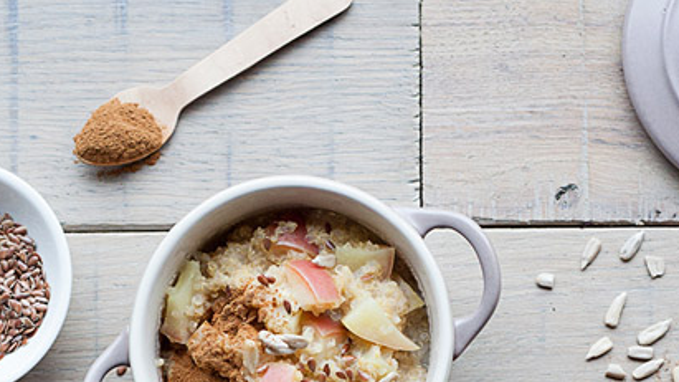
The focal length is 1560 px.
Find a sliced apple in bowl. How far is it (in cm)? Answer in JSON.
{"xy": [375, 324], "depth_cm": 49.8}
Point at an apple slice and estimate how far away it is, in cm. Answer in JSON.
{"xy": [180, 303], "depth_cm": 51.0}
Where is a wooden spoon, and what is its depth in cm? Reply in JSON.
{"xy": [238, 53], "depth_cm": 54.8}
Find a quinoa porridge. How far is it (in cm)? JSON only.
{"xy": [293, 344], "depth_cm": 49.7}
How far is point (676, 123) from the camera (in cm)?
54.3
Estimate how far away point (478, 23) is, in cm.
55.0
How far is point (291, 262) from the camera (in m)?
0.506
